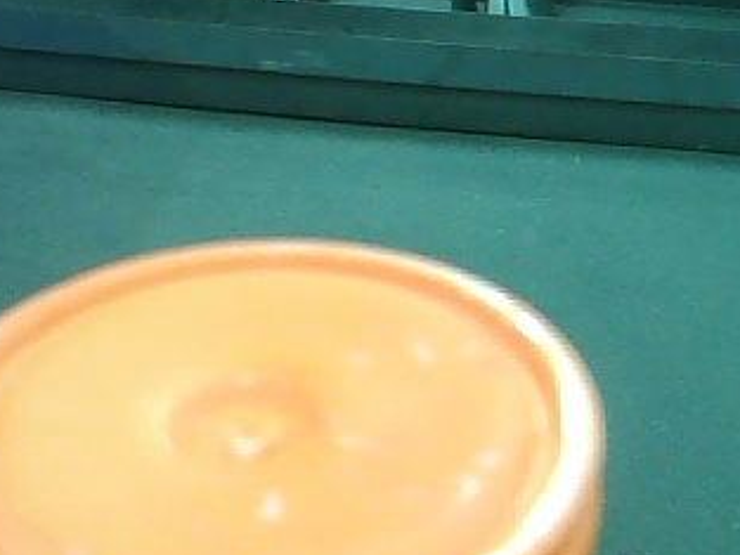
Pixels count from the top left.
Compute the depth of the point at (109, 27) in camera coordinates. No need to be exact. 1.08 m
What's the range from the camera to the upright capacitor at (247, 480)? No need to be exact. 0.07 m
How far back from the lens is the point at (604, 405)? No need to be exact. 0.59 m
